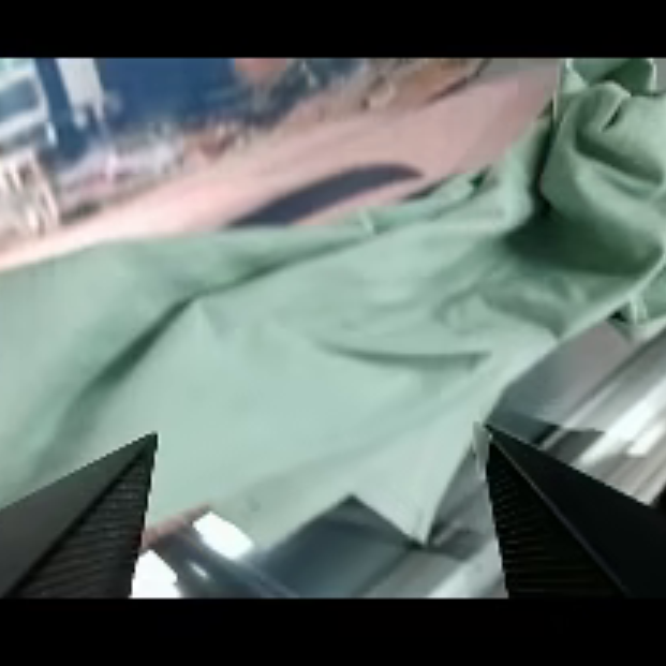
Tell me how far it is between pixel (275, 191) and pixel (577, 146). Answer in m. approx. 0.231 m
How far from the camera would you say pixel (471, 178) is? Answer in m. approx. 0.464 m
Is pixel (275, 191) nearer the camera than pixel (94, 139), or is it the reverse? pixel (94, 139)
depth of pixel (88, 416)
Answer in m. approx. 0.322 m
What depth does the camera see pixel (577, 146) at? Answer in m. approx. 0.496 m
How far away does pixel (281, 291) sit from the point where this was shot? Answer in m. approx. 0.375 m
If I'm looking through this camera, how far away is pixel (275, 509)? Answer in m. approx. 0.418 m
